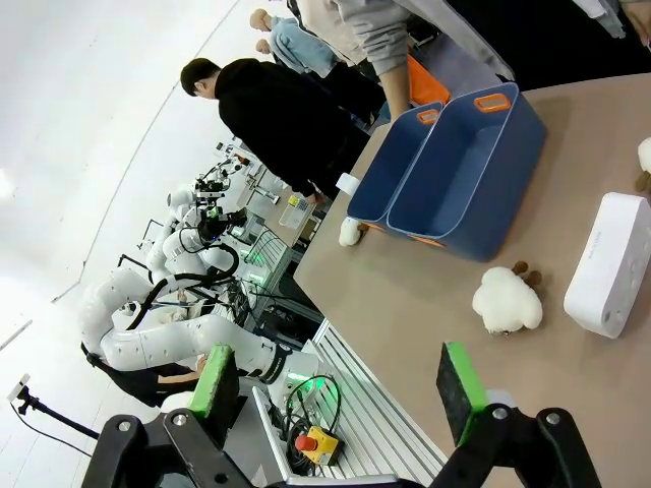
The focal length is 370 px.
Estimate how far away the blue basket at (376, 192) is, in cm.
84.4
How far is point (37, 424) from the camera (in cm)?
235.4
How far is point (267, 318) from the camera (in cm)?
256.3
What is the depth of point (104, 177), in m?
3.948
